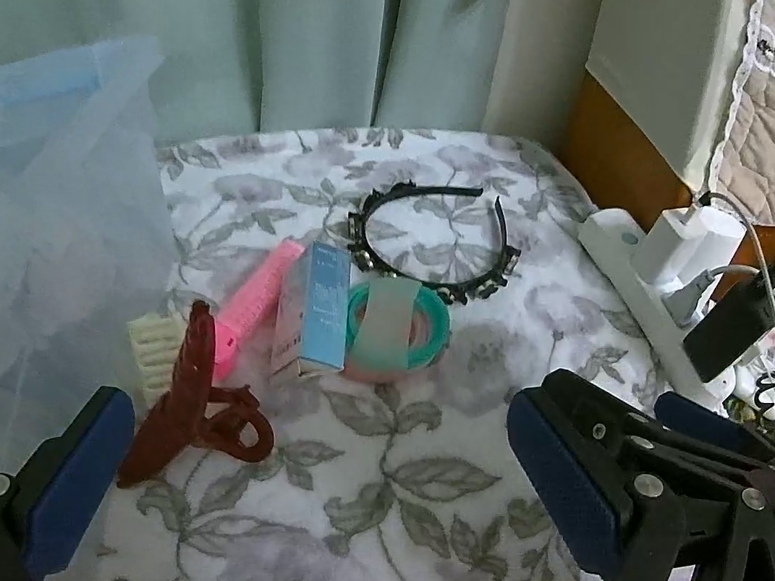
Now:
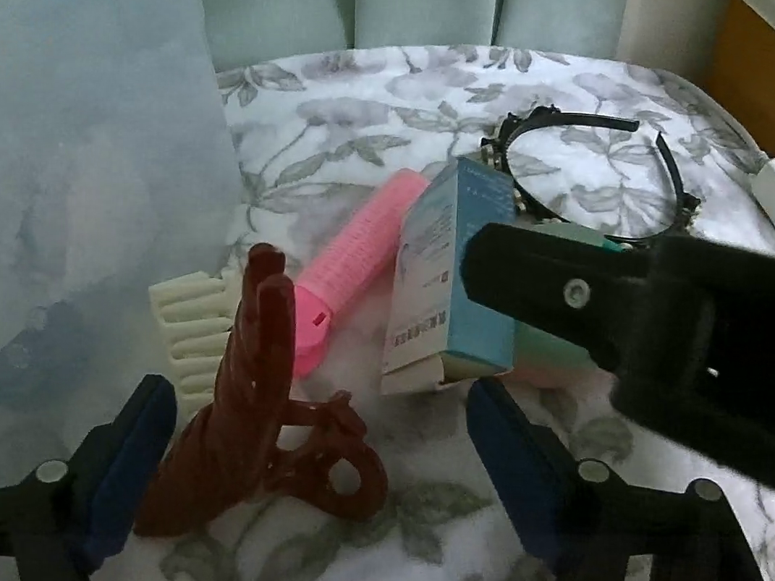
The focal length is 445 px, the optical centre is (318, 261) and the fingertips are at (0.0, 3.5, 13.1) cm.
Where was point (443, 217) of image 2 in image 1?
[303, 279]
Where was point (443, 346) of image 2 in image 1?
[300, 354]
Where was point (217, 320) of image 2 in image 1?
[167, 343]
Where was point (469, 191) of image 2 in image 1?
[319, 263]
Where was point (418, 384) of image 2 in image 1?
[288, 378]
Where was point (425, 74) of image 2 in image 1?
[314, 154]
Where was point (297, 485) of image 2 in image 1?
[220, 443]
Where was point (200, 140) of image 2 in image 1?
[148, 224]
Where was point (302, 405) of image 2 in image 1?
[220, 390]
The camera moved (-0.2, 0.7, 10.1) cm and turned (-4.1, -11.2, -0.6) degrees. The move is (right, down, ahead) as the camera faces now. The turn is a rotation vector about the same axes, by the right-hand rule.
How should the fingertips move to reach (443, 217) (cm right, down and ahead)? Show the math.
In image 1: (303, 279)
Lens distortion: too large to triangulate
Depth ≈ 14.2 cm
Right of the camera = (x - centre x) * depth / focal length = (443 - 318) * 14.2 / 445 = 4.0 cm
Down from the camera = (y - centre y) * depth / focal length = (217 - 261) * 14.2 / 445 = -1.4 cm
Offset = (right, down, depth) - fingertips = (4.0, -1.4, 14.2) - (0.0, 3.5, 13.1) = (4.0, -4.9, 1.1) cm
Would the fingertips close on that exact spot? no
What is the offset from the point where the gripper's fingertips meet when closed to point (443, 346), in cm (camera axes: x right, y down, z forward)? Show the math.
In image 1: (300, 354)
Lens distortion: too large to triangulate
Depth ≈ 11.6 cm
Right of the camera ≈ 3.4 cm
Down from the camera ≈ 2.3 cm
Offset = (right, down, depth) - fingertips = (3.4, 2.3, 11.6) - (0.0, 3.5, 13.1) = (3.4, -1.2, -1.5) cm
Would the fingertips close on that exact spot? maybe
